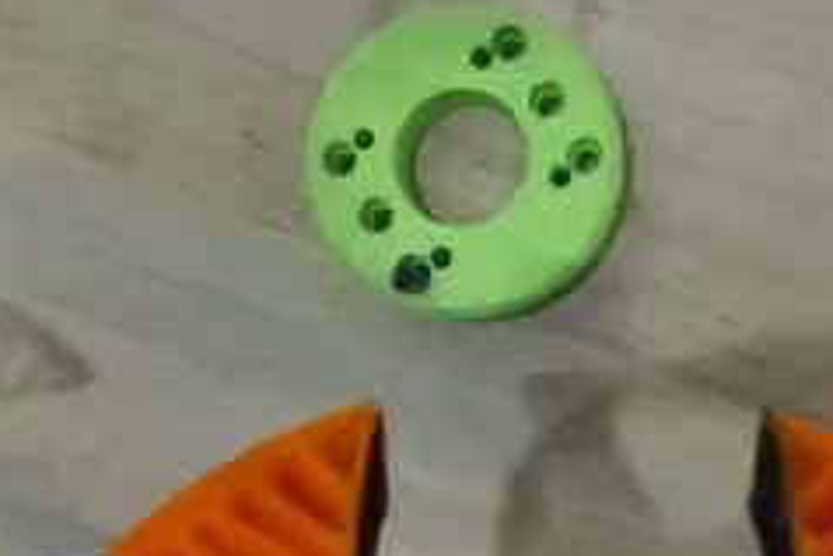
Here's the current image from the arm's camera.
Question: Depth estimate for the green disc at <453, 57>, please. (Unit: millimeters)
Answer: about 356 mm

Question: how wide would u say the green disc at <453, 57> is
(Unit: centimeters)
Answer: about 8.9 cm

